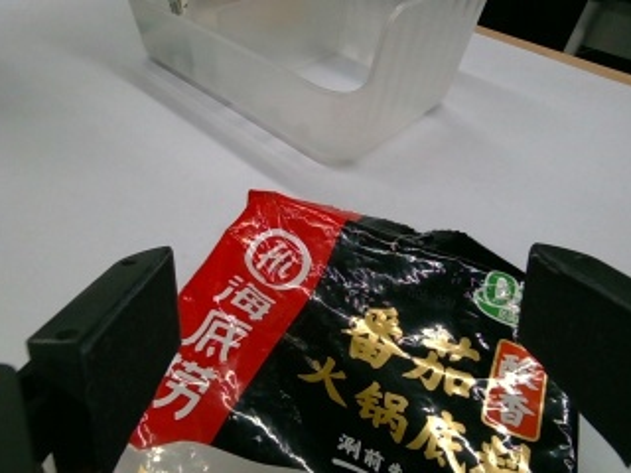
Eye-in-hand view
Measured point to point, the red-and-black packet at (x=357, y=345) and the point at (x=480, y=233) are 114 mm apart.
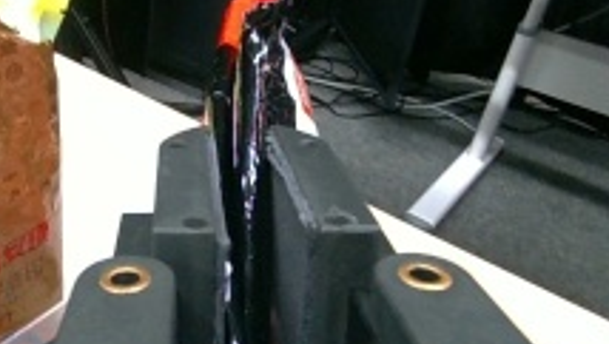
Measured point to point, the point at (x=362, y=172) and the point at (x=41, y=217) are 1476 mm apart.
